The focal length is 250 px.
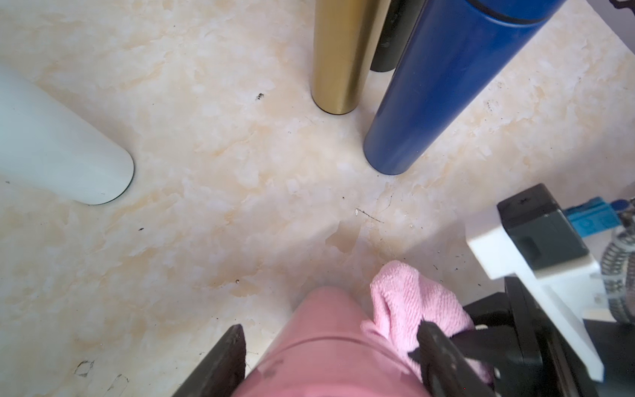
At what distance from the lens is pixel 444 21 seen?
0.450 feet

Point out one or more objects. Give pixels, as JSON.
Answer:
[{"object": "pink thermos", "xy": [327, 358]}]

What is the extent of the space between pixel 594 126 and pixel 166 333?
587 millimetres

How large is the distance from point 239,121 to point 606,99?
20.91 inches

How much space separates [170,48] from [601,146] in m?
0.595

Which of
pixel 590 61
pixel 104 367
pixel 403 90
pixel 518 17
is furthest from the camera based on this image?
pixel 590 61

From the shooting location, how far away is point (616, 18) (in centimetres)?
44.0

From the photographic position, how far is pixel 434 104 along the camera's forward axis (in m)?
0.181

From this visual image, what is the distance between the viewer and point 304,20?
0.358 metres

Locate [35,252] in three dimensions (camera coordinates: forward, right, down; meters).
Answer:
(0.255, -0.272, 0.049)

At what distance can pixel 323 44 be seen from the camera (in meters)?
0.236

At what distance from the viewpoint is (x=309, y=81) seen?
330 millimetres

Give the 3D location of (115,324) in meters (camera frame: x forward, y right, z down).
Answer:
(0.242, -0.187, 0.110)

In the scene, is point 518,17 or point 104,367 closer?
point 518,17

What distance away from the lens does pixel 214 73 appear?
324mm

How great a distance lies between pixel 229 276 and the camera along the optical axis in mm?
260

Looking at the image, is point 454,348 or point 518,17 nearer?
point 454,348

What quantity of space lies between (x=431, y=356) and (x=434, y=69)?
0.153m
